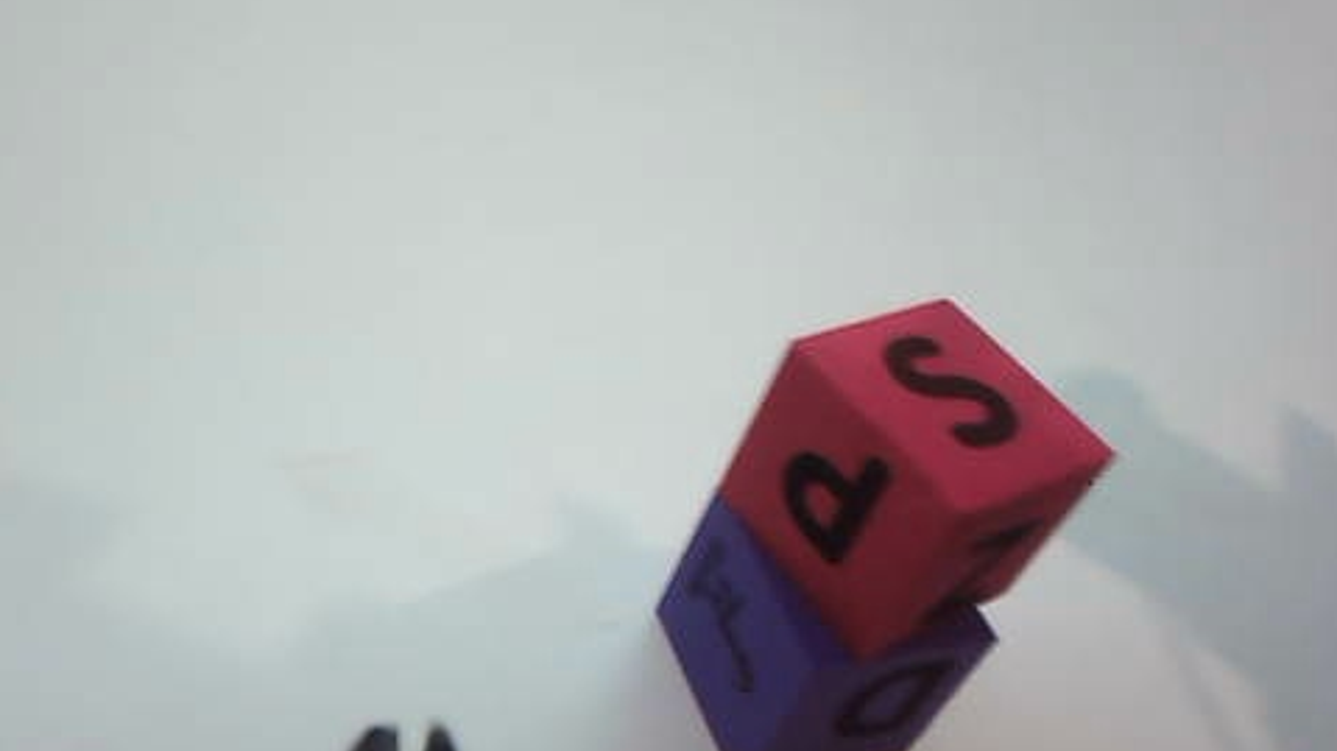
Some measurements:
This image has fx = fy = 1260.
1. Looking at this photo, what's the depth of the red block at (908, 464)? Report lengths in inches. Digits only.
10.0
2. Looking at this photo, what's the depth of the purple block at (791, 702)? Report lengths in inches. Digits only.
11.1
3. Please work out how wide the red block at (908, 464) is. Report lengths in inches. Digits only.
2.8
